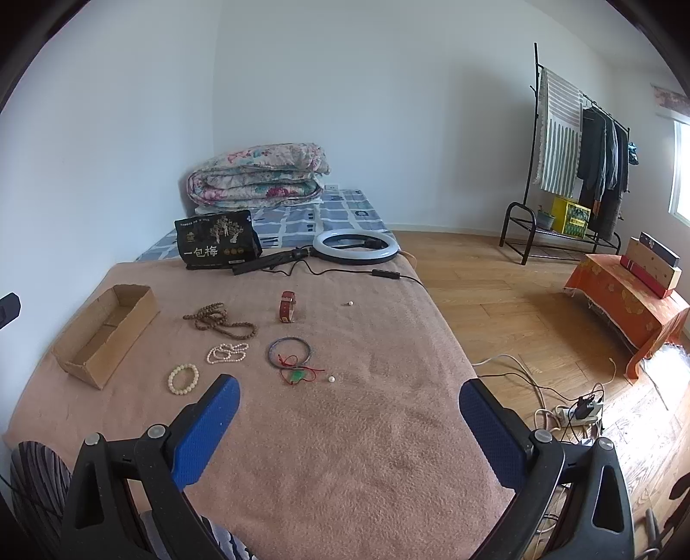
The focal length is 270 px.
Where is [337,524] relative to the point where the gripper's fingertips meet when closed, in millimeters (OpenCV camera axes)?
(-11, 201, 74)

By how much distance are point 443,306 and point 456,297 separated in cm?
11.3

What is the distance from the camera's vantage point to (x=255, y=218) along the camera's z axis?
111.7 cm

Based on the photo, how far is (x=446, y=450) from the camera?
28.0 centimetres

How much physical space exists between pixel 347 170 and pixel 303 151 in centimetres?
58.4

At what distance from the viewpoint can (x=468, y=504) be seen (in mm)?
213

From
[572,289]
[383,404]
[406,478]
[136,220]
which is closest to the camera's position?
[406,478]

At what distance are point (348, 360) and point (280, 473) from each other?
0.208 meters

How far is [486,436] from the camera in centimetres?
7.9

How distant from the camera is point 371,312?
518 mm

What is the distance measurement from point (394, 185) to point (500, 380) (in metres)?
1.459

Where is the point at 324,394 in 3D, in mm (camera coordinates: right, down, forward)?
(-31, 135, 356)

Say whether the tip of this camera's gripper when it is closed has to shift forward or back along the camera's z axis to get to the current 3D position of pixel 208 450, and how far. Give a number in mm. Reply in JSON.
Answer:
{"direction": "back", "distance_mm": 53}

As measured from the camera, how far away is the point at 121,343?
1.195 feet

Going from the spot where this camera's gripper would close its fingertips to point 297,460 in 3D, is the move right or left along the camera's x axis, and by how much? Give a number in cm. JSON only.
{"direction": "left", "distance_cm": 6.0}

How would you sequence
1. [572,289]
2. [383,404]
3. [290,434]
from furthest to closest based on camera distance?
[572,289], [383,404], [290,434]

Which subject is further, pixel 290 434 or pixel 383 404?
pixel 383 404

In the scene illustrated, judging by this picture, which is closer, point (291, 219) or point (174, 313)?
point (174, 313)

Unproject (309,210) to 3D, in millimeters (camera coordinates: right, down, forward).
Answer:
(-176, -421, 1206)

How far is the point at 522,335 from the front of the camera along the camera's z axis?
3.099 ft

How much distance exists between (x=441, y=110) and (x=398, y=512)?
80.79 inches

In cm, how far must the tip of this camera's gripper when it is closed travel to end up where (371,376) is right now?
27.5

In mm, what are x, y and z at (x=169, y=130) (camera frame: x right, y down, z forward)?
(-865, -821, 879)

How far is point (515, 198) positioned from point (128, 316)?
97.14 inches

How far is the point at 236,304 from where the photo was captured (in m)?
0.532

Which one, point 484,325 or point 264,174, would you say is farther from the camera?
point 264,174

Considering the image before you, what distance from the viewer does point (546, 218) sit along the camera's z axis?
4.812ft
